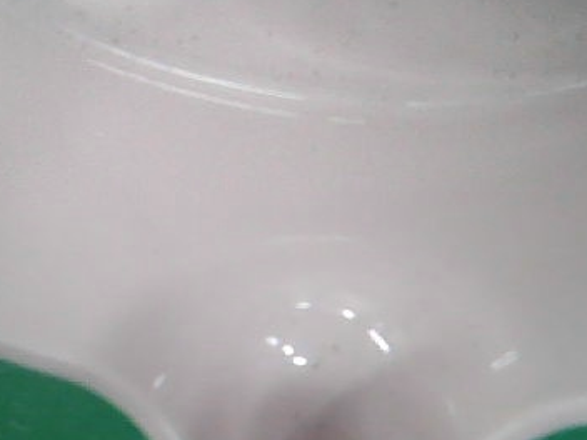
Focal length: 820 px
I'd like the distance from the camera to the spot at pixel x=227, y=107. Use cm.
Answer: Around 13.4 cm.
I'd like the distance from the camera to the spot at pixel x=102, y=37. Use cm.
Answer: Around 13.4 cm.
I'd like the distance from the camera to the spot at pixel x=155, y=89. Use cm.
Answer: Around 13.4 cm.
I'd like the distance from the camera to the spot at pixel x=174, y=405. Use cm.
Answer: Around 10.9 cm.
